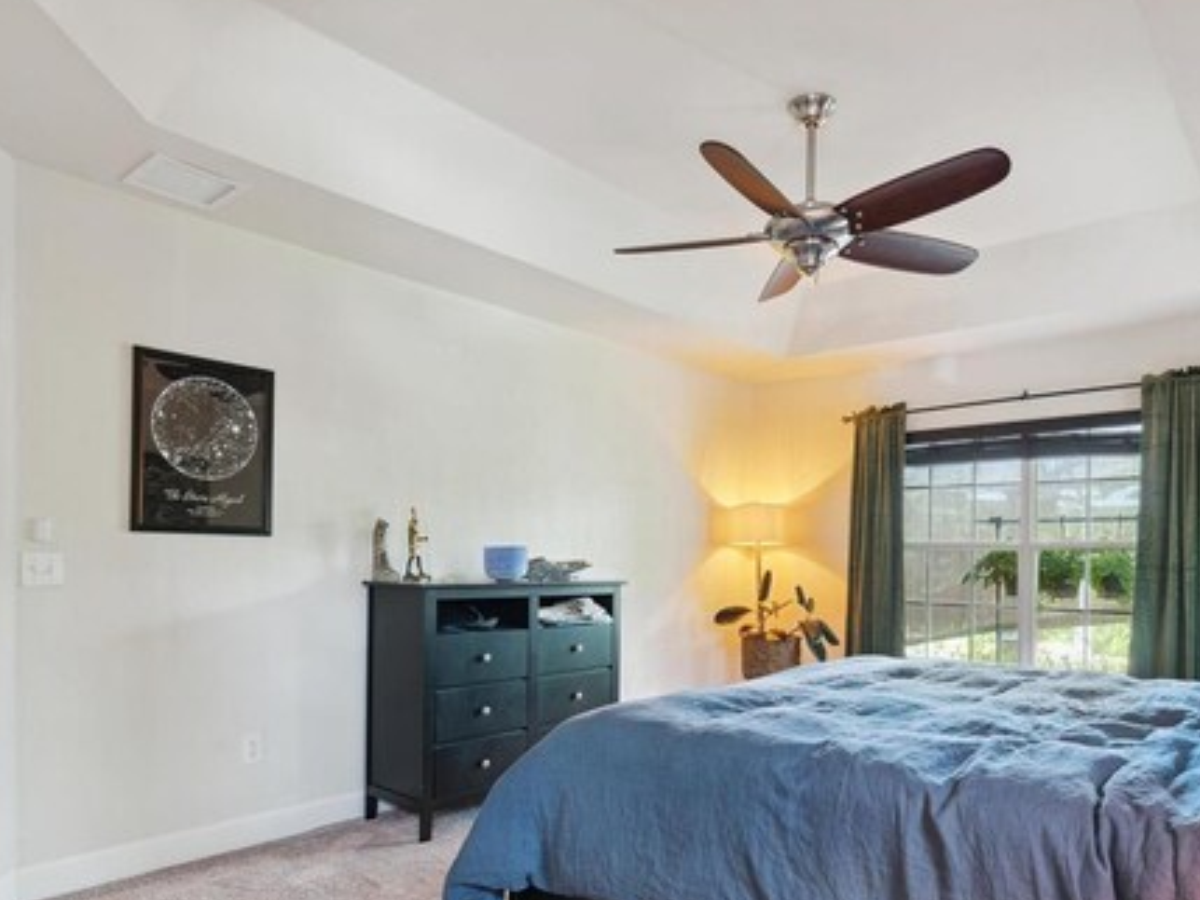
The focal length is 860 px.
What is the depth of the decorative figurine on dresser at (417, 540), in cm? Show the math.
Endpoints: (417, 508), (417, 583)
Real size ~ 33.0 cm
Apparent size = 583 - 508 = 75 px
Depth = focal length * real size / apparent size = 860 * 33.0 / 75 = 378.4 cm
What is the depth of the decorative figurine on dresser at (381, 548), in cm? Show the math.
Endpoints: (384, 518), (384, 581)
Real size ~ 28.0 cm
Apparent size = 581 - 518 = 63 px
Depth = focal length * real size / apparent size = 860 * 28.0 / 63 = 382.2 cm
